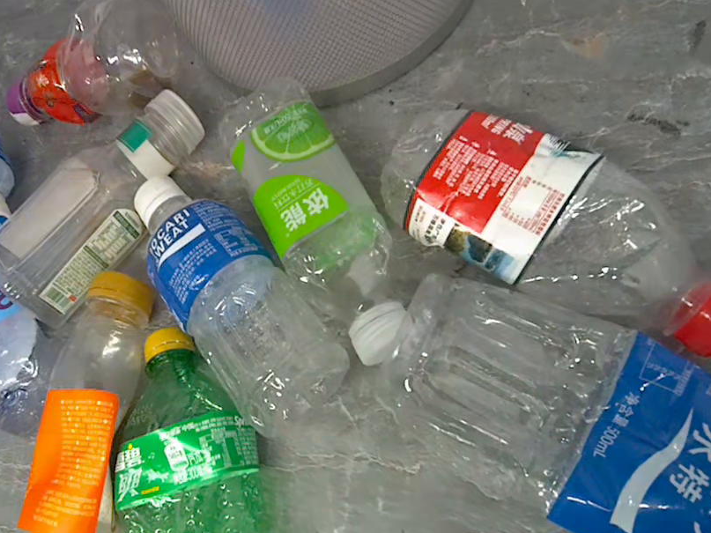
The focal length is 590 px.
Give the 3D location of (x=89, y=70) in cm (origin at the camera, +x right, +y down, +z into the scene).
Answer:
(-17.8, -12.3, 37.7)

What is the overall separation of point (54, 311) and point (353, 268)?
203 mm

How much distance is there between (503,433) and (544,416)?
19 mm

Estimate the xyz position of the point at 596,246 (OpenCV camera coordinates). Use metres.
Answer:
(0.107, -0.008, 0.301)

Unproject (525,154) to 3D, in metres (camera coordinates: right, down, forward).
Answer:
(0.079, -0.050, 0.314)

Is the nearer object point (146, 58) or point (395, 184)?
point (395, 184)

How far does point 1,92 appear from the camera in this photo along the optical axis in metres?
0.47

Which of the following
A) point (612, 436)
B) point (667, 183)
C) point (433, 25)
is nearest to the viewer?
point (612, 436)

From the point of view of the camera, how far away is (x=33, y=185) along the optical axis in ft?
1.41

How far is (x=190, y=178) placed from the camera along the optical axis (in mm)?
407

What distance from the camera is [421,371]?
11.13 inches

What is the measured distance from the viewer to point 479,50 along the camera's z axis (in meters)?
0.40

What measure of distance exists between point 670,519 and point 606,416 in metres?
0.04

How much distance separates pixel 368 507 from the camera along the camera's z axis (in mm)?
318

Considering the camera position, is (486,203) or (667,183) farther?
(667,183)

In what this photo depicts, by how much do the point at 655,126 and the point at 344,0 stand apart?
181mm

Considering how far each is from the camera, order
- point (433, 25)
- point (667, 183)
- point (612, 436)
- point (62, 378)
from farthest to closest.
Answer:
point (433, 25) > point (667, 183) > point (62, 378) > point (612, 436)

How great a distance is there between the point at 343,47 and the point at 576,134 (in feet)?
0.46

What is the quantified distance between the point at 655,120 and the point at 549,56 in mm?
68

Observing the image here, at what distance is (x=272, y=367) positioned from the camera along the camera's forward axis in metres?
0.29

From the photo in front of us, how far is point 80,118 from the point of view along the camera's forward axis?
0.42 meters

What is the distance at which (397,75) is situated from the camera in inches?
15.53

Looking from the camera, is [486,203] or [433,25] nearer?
[486,203]
